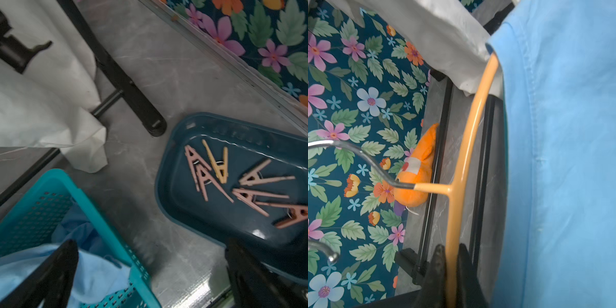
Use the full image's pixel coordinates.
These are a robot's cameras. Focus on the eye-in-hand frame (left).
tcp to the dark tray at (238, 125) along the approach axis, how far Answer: Still 20.0cm.
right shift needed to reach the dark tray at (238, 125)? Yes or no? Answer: yes
